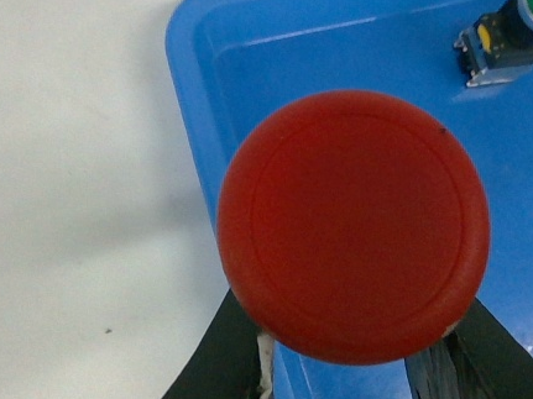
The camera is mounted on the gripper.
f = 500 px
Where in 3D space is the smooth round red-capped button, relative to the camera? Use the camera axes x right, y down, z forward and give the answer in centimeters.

(0.8, 1.0, 6.6)

